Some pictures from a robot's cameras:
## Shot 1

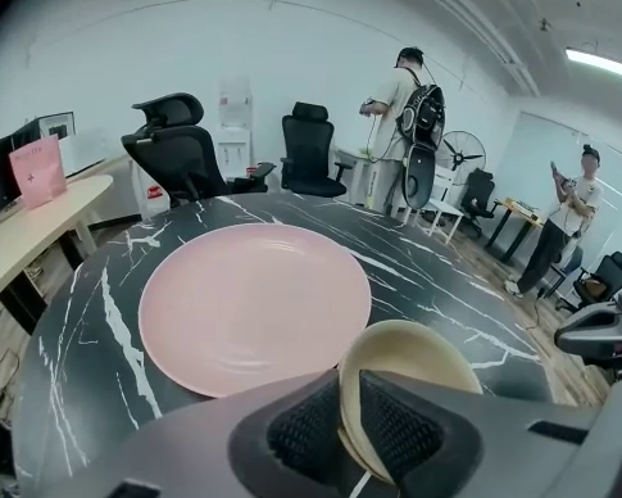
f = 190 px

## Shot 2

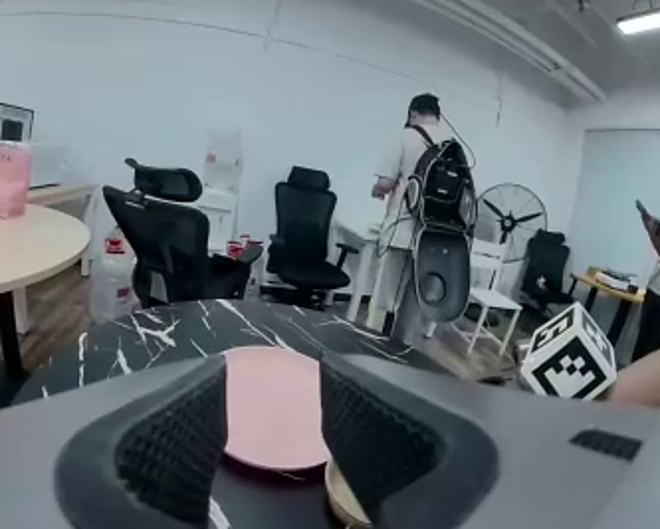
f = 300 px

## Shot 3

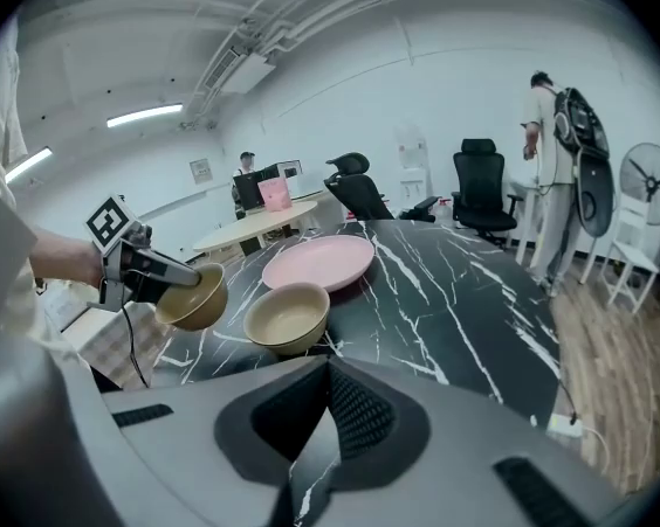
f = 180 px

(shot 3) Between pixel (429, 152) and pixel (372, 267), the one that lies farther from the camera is pixel (429, 152).
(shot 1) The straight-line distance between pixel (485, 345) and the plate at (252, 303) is 31.0 centimeters.
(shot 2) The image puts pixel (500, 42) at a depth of 221.2 centimeters.
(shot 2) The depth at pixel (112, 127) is 167.5 centimeters.
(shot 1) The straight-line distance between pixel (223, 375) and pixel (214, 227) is 29.2 centimeters.
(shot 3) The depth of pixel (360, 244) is 41.4 centimeters.
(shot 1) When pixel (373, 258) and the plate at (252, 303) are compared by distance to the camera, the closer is the plate at (252, 303).
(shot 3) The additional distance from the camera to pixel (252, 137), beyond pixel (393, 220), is 226.5 centimeters.
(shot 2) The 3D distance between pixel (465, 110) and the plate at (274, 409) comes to 309.1 centimeters.
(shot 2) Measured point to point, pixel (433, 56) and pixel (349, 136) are 119.5 centimeters apart.
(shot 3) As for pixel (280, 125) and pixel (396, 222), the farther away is pixel (280, 125).
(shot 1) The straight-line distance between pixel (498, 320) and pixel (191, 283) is 45.4 centimeters.
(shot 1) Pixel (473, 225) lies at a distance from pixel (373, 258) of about 355.4 centimeters.
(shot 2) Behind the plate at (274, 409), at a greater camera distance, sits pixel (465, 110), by 217.4 centimeters.
